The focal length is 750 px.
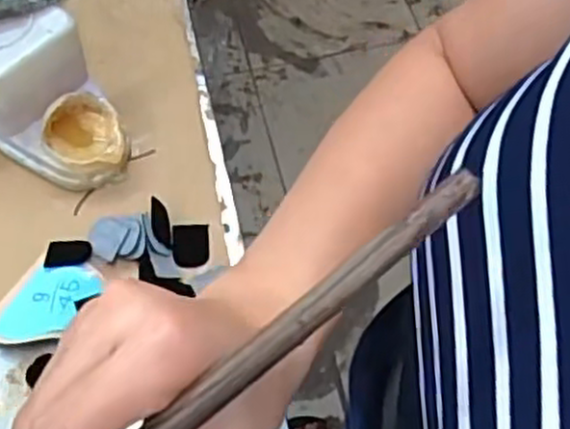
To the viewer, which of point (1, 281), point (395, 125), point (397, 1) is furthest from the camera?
point (397, 1)

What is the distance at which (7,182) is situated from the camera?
656mm

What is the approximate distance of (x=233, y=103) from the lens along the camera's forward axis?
1606 millimetres

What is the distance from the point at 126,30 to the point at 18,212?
0.221m

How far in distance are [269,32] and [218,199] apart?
112.2cm

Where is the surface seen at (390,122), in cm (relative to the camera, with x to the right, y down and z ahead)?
(5.0, -4.5, 37.0)

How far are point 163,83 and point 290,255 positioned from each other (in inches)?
16.83

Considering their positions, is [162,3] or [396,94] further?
[162,3]

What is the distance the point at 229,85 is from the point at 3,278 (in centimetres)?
107.2

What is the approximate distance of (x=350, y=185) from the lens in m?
0.348

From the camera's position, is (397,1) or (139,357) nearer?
(139,357)

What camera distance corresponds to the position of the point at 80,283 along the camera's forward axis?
0.589 metres

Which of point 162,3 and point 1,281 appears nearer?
point 1,281

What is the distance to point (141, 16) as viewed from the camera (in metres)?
0.744

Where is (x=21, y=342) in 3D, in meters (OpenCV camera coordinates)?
(-0.205, 0.101, 0.574)

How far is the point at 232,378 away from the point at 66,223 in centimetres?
44.2

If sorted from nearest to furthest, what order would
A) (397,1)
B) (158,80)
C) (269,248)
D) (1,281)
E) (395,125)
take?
(269,248) → (395,125) → (1,281) → (158,80) → (397,1)

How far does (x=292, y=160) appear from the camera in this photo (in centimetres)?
156.8

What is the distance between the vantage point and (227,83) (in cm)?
161.4

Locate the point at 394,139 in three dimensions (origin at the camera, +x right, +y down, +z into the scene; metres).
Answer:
(0.051, -0.036, 0.363)

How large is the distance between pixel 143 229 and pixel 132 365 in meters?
0.394

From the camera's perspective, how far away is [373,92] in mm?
389

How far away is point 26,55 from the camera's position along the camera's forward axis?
58.6 centimetres
